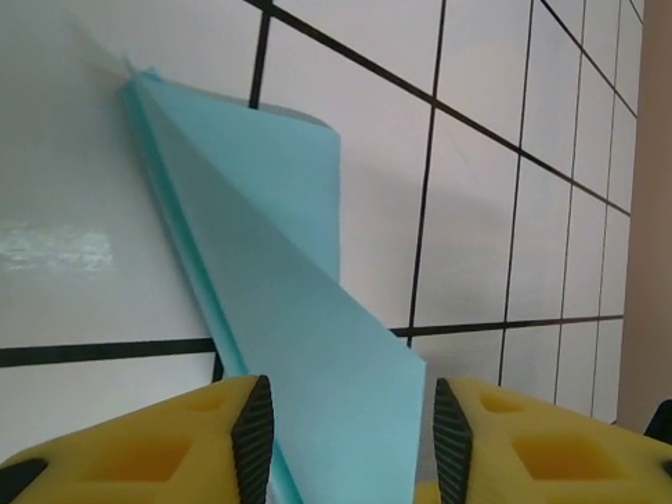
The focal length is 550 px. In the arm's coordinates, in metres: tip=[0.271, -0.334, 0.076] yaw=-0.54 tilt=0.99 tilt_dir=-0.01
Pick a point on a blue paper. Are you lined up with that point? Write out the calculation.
Blue paper: pixel (245, 178)
Going straight down, the gripper lands at: (136, 336)
Gap right in the image: about 0.035 m
Gap up in the image: about 0.039 m
Image right, in the arm's axes = (cos(yaw), sin(yaw)) = (cos(-0.54), sin(-0.54)) = (0.858, -0.514)
Image up, in the arm's axes = (-sin(yaw), cos(yaw)) = (0.514, 0.858)
Move = gap right * image right + gap up * image up = 0.035 * (0.858, -0.514) + 0.039 * (0.514, 0.858) = (0.050, 0.015) m
Goal = tip + move = (0.271, -0.334) + (0.050, 0.015) = (0.321, -0.319) m
Length of the move = sqrt(0.050^2 + 0.015^2) = 0.052 m
Lined up (within 0.02 m)? 0.052 >= 0.02, so no
